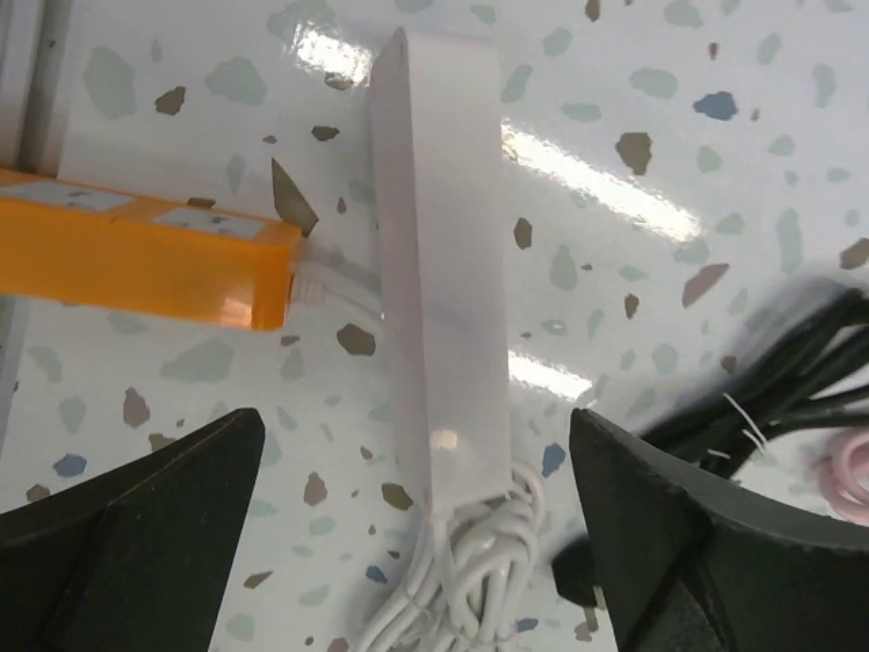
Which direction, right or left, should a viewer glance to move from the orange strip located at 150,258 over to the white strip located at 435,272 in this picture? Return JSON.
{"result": "right"}
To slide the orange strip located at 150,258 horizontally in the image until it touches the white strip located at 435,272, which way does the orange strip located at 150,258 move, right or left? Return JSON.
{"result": "right"}
